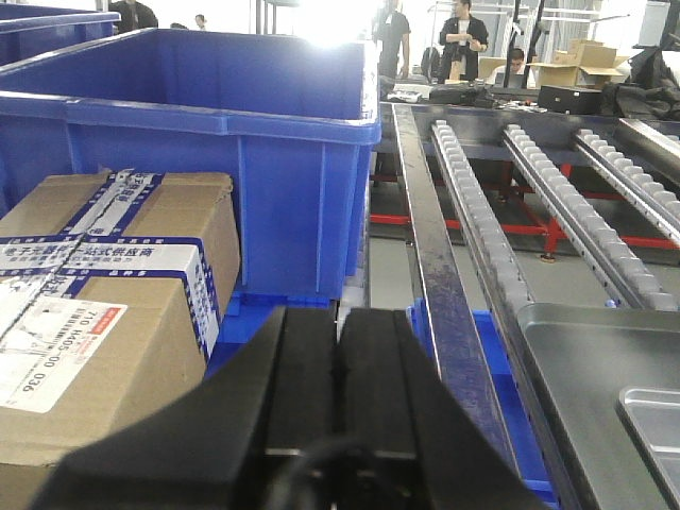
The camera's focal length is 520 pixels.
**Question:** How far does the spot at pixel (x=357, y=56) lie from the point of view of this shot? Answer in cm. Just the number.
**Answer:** 76.6

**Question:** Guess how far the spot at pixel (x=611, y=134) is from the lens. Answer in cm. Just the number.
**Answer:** 109.5

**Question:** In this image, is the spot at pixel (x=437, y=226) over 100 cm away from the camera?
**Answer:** no

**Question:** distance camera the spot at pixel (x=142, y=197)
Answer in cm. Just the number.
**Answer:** 40.3

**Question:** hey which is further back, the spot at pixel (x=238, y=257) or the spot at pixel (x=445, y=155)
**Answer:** spot at pixel (x=445, y=155)

